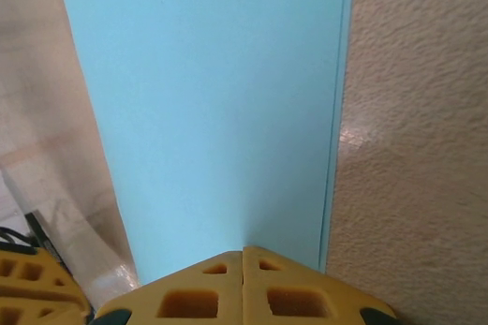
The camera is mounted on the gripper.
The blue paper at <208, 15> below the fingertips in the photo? No.
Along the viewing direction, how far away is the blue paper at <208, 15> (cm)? Roughly 7.1 cm.
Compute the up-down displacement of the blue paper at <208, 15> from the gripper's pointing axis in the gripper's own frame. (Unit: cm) 6.1 cm up relative to the gripper axis.
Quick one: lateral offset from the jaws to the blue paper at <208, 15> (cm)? It comes to 0.8 cm to the left.
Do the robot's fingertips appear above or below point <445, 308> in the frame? In the frame, the robot's fingertips are above point <445, 308>.
